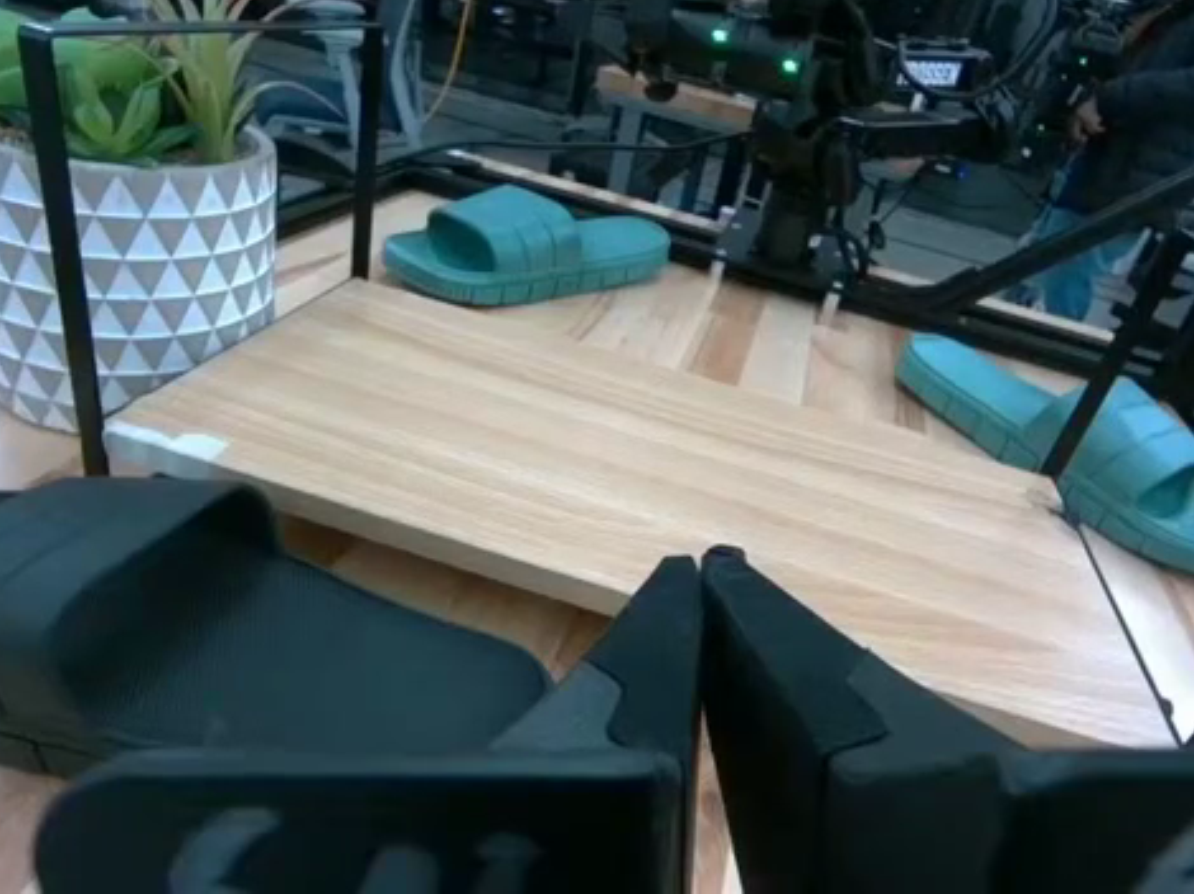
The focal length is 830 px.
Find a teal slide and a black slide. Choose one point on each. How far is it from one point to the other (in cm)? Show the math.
Teal slide: pixel (504, 255), depth ≈ 56.3 cm
Black slide: pixel (54, 626), depth ≈ 20.9 cm
Difference across the image ≈ 18.9 cm
Depth difference = 56.3 - 20.9 = 35.4 cm
Straight-line distance = √(difference across the image² + depth difference²) = √(18.9² + 35.4²) = 40.1 cm
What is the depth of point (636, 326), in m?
0.617
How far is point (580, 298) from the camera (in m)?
0.646
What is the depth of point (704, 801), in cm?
27.2
